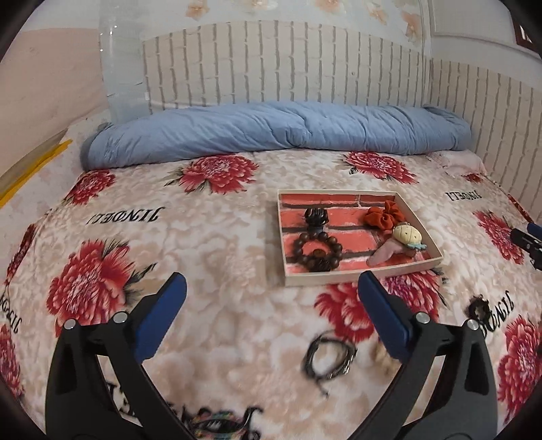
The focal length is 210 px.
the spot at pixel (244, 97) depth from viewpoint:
101 centimetres.
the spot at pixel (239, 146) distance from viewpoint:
74 centimetres.
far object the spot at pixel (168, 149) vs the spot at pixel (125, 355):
The spot at pixel (168, 149).
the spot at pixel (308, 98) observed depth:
105 centimetres.
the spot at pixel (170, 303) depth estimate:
9 centimetres.
